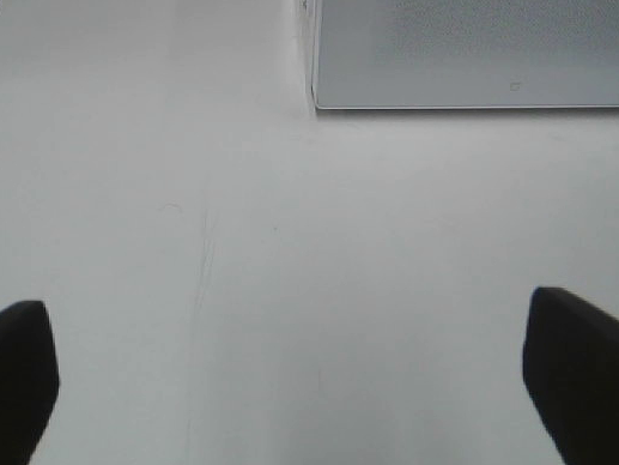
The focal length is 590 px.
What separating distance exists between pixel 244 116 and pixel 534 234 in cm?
27.2

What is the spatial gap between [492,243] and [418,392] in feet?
0.45

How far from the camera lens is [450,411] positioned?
37.9cm

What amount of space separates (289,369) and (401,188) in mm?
185

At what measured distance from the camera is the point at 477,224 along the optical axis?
47.0 centimetres

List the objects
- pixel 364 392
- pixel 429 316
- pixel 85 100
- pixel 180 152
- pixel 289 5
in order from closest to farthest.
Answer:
1. pixel 364 392
2. pixel 429 316
3. pixel 180 152
4. pixel 85 100
5. pixel 289 5

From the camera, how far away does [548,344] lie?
0.378ft

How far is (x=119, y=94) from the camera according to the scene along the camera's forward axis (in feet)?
1.86

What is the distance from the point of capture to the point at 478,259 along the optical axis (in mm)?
451

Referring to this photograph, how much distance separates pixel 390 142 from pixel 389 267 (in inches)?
5.34

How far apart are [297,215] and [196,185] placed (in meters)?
0.09

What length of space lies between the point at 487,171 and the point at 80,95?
38.7 cm

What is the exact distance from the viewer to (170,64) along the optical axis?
0.60 meters

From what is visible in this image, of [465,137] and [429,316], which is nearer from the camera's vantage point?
[429,316]

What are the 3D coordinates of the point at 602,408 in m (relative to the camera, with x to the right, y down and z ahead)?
(0.047, 0.028, 0.100)

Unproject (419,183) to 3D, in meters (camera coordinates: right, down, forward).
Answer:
(0.092, -0.041, 0.495)

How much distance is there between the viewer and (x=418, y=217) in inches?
18.72

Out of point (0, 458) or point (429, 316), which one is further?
point (429, 316)

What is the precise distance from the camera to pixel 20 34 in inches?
24.68

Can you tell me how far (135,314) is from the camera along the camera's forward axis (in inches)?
16.42

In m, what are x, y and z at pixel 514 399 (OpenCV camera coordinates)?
(0.128, 0.104, 0.385)

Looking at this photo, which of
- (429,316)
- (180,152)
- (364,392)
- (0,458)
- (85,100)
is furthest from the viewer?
(85,100)

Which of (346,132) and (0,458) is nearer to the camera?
(0,458)
